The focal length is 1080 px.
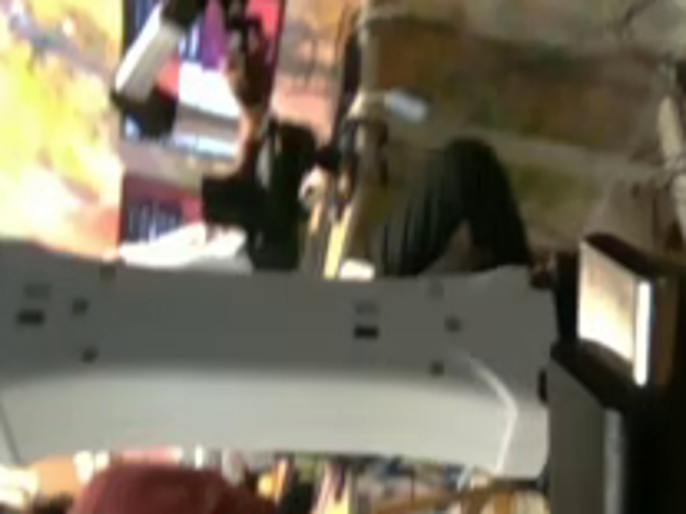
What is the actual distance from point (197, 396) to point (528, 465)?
0.116m

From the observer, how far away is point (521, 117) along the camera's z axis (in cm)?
237.3

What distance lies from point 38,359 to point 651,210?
7.025 feet

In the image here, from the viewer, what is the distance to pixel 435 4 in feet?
8.335

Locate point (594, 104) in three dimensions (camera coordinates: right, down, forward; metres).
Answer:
(0.579, -0.351, 2.424)

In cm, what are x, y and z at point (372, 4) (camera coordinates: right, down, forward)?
(8.3, -56.9, 251.7)

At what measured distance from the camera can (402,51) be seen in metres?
2.401

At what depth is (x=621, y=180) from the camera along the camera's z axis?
7.648 feet

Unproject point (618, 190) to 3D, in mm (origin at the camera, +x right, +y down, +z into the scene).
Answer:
(611, -150, 2332)

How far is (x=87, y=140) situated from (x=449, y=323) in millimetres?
2488

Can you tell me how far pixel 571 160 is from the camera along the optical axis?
2.325 meters

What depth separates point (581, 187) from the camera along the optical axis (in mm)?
2323

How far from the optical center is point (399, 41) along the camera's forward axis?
243.6 cm

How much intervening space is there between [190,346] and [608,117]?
7.145 feet

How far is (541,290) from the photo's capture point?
1.253ft

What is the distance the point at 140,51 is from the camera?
226.6cm
